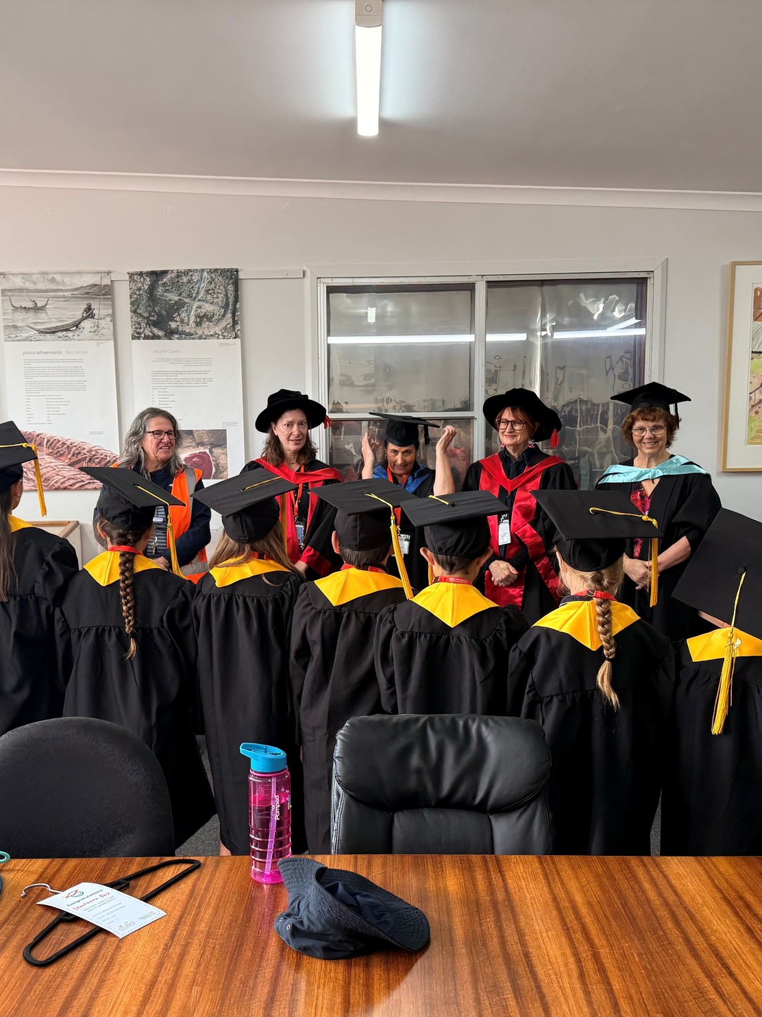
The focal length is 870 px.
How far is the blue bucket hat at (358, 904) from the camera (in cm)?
123.5
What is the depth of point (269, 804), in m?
1.411
